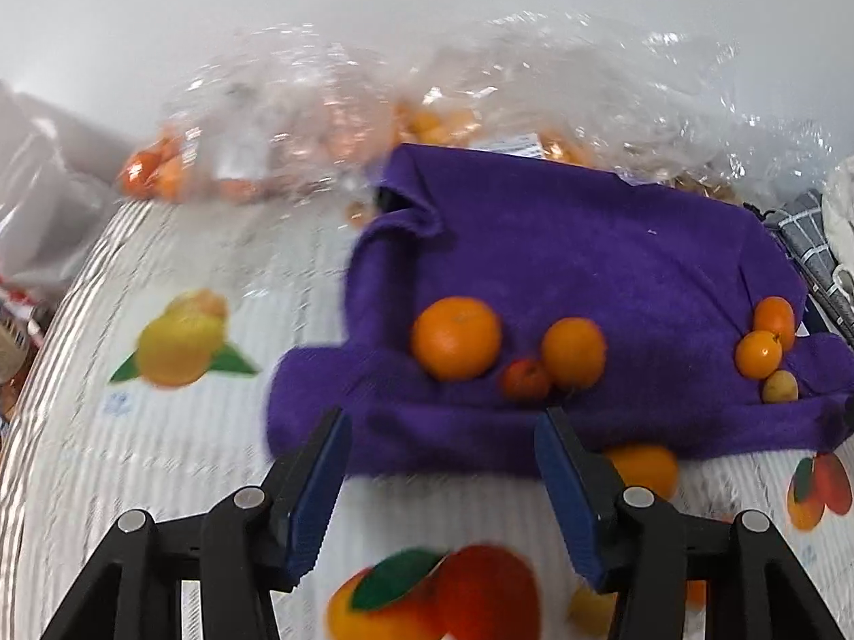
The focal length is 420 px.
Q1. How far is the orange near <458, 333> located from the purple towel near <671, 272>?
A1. approx 19.0 cm

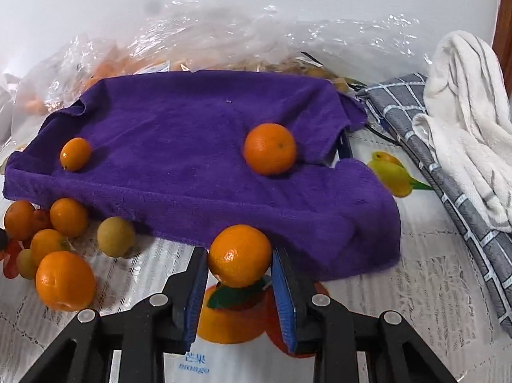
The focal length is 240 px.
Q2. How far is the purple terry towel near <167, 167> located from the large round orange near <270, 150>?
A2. approx 9.2 cm

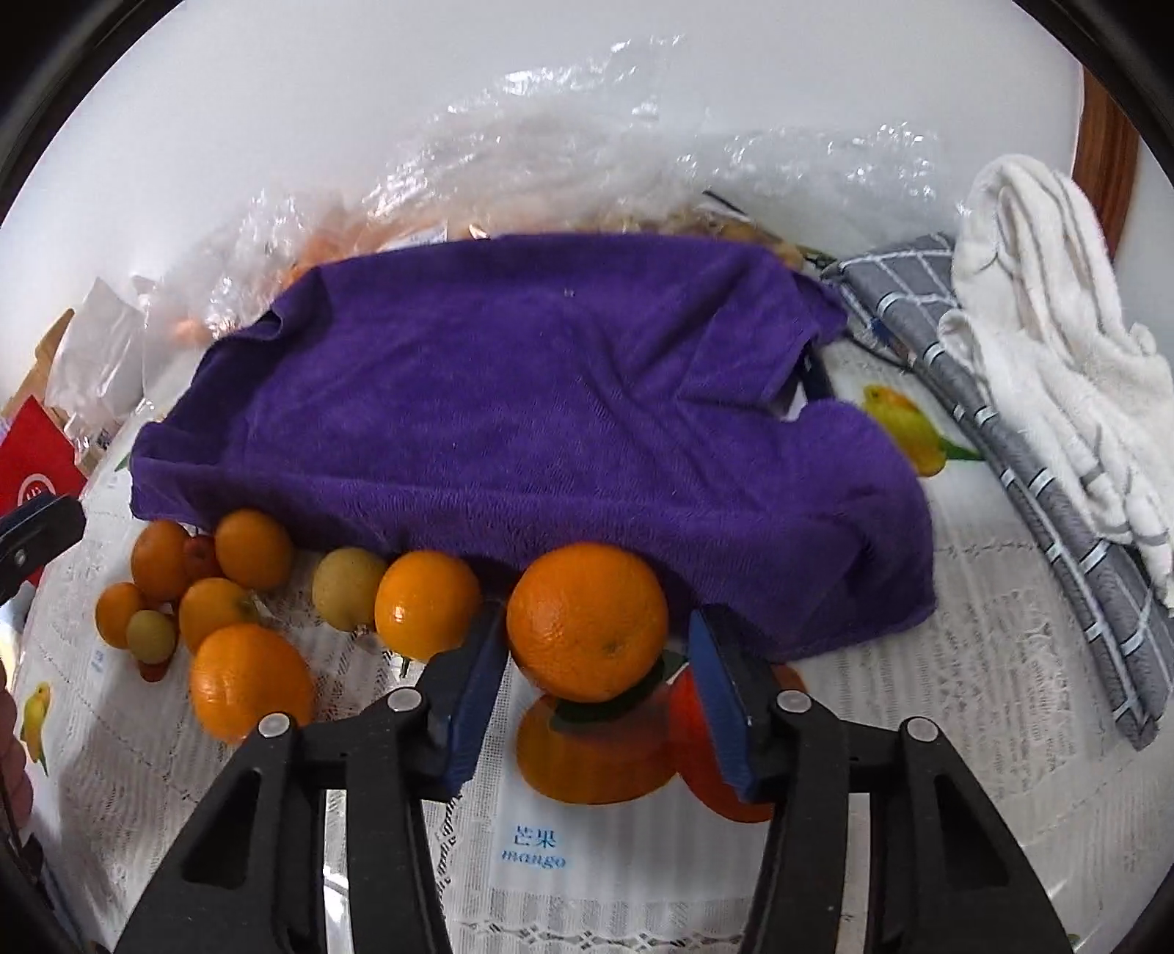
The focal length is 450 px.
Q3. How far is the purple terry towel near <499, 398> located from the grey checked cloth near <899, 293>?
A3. approx 23.0 cm

